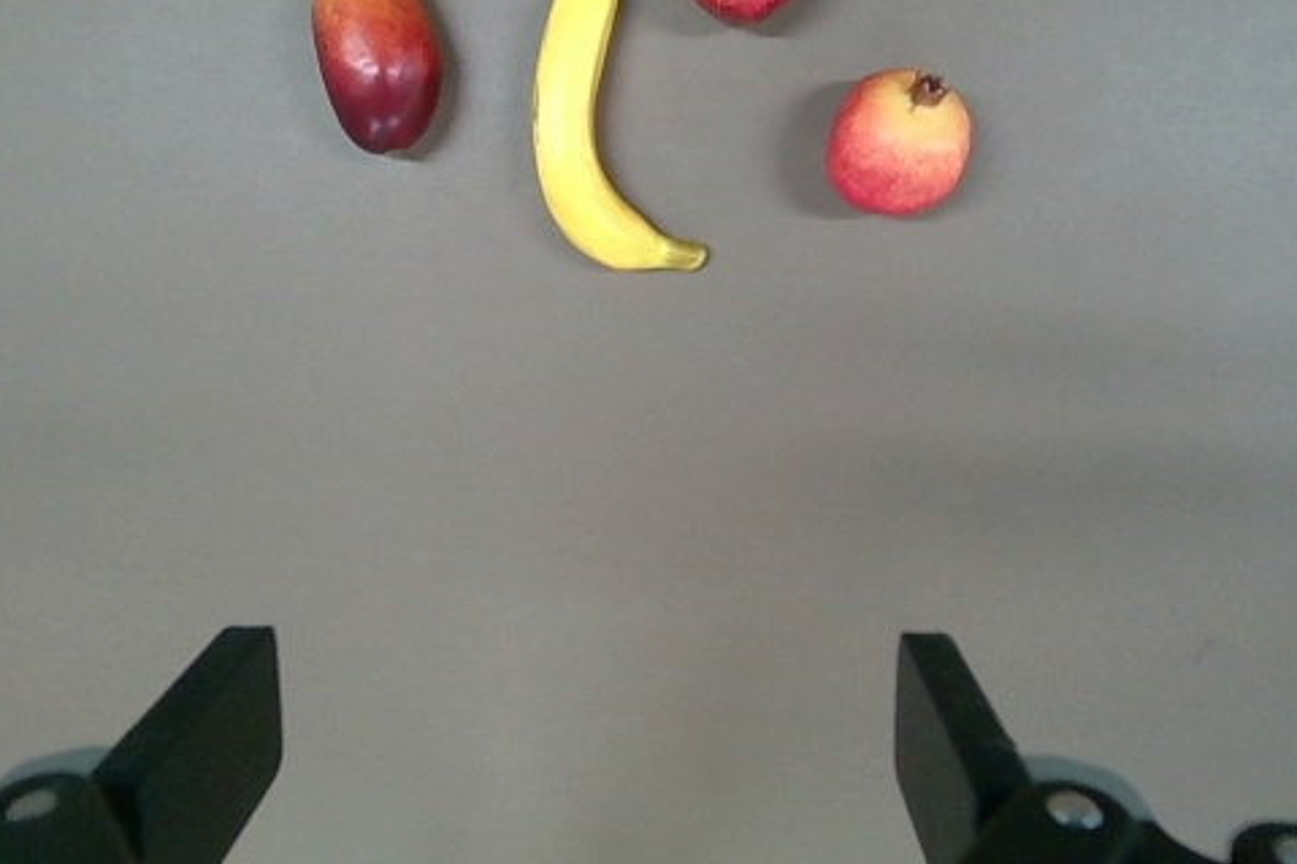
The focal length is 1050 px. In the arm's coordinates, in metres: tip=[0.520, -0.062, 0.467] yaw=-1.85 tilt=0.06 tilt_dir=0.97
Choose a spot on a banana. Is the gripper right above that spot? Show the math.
Banana: at (599, 223)
Spot straight below the gripper: (682, 338)
Offset right in the picture ≈ -0.044 m
Offset up in the picture ≈ 0.071 m
Picture right, in the arm's axes = (cos(yaw), sin(yaw)) = (cos(-1.85), sin(-1.85)) = (-0.276, -0.961)
Picture up, in the arm's axes = (-sin(yaw), cos(yaw)) = (0.961, -0.276)
Move = offset right × picture right + offset up × picture up = -0.044 × (-0.276, -0.961) + 0.071 × (0.961, -0.276) = (0.080, 0.023) m
New position = tip + move = (0.520, -0.062) + (0.080, 0.023) = (0.600, -0.039) m
Length of the move = √(0.080² + 0.023²) = 0.083 m
Lined up (within 0.02 m)? 0.083 ≥ 0.02, so no
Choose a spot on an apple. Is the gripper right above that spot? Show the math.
Apple: at (900, 131)
Spot straight below the gripper: (682, 338)
Offset right in the picture ≈ 0.118 m
Offset up in the picture ≈ 0.116 m
Picture right, in the arm's axes = (cos(yaw), sin(yaw)) = (cos(-1.85), sin(-1.85)) = (-0.276, -0.961)
Picture up, in the arm's axes = (-sin(yaw), cos(yaw)) = (0.961, -0.276)
Move = offset right × picture right + offset up × picture up = 0.118 × (-0.276, -0.961) + 0.116 × (0.961, -0.276) = (0.079, -0.145) m
New position = tip + move = (0.520, -0.062) + (0.079, -0.145) = (0.599, -0.207) m
Length of the move = √(0.079² + (-0.145)²) = 0.165 m
Lined up (within 0.02 m)? 0.165 ≥ 0.02, so no
